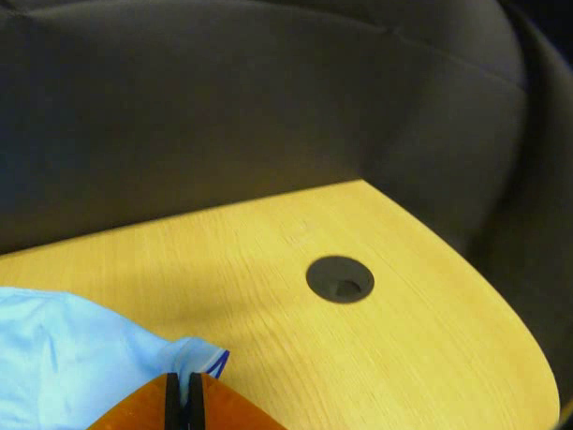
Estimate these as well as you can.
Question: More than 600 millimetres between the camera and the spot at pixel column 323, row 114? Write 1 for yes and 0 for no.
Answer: 0

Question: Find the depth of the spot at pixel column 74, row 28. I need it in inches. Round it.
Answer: Estimated at 4 inches.

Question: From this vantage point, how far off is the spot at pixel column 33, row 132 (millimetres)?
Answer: Estimated at 142 millimetres.

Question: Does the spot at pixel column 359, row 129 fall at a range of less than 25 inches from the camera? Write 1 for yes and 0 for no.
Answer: 1

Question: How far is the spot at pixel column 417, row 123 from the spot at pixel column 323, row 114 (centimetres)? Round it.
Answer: Close to 13 centimetres.

